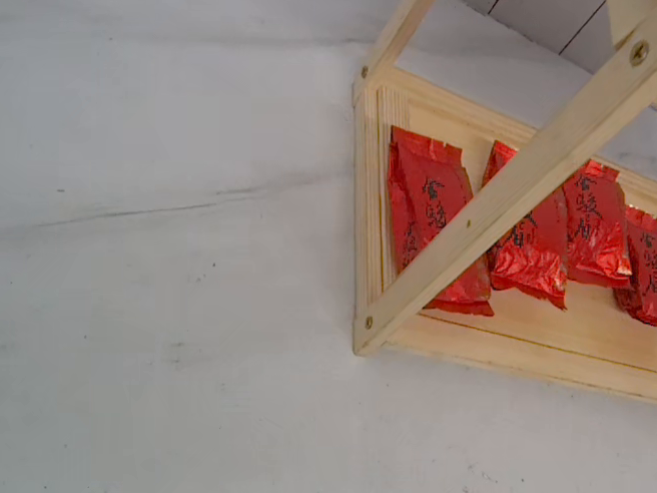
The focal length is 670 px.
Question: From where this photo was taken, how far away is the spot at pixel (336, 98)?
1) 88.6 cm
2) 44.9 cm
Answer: 2)

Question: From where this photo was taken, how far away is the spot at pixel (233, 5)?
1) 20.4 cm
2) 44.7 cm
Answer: 2)

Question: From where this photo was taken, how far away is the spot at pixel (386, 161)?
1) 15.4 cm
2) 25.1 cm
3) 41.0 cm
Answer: 3)

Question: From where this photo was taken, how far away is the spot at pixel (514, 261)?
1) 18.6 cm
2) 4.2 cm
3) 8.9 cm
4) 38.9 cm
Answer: 4)

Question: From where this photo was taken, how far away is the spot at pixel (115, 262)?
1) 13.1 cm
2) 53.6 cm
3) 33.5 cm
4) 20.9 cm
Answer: 3)

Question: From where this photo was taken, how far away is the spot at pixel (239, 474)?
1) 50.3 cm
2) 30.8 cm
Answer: 2)

